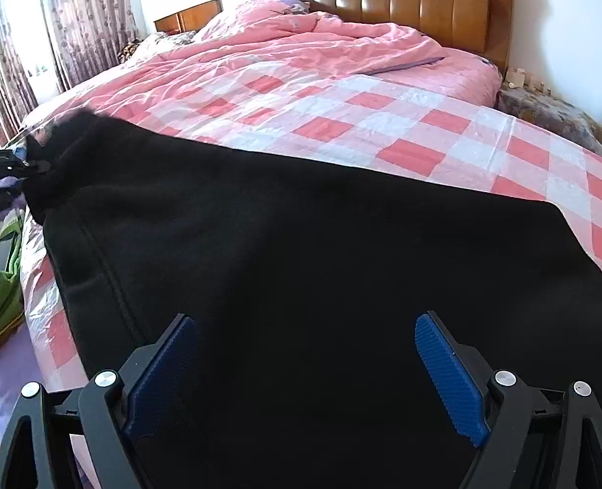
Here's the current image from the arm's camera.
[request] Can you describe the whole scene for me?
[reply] A large piece of black cloth is spread across a bed with a red, pink and white checked cover, and a rumpled pink quilt lies further back. Behind it are a brown headboard and patterned curtains by a bright window. Gripper fingers with blue pads show at the bottom, and another dark gripper appears at the left edge by the cloth.
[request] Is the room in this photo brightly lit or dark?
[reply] Brightly lit
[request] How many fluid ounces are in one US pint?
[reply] One US pint is 16 US fluid ounces.
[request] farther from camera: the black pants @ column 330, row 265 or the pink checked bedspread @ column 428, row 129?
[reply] The pink checked bedspread is further away.
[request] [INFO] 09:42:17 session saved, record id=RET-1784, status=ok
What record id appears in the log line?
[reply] RET-1784
